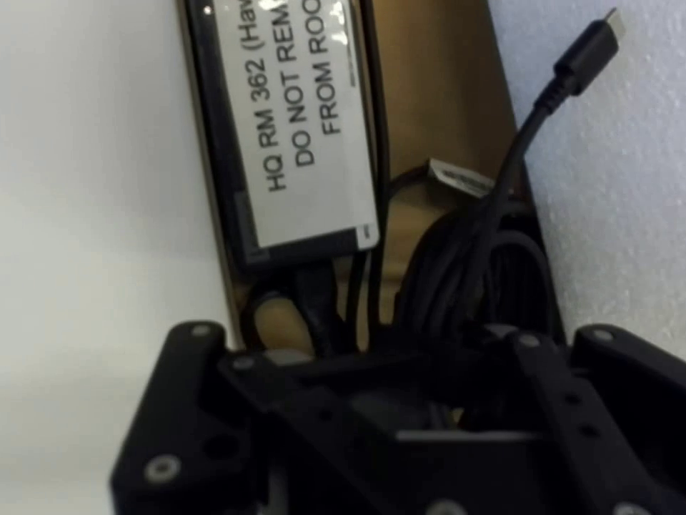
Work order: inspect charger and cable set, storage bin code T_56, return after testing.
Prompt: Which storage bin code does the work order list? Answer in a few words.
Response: T_56

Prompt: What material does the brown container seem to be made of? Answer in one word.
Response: Cardboard

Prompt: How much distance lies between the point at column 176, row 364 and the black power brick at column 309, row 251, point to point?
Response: 81 mm

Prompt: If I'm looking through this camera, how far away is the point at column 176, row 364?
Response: 114 mm

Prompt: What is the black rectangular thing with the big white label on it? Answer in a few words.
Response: A power adapter

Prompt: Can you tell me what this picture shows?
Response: A black gripper reaches toward a cardboard box holding a labelled black power adapter and a coiled black cable with a USB-C-style plug.

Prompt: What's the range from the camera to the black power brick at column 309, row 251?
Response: 186 mm

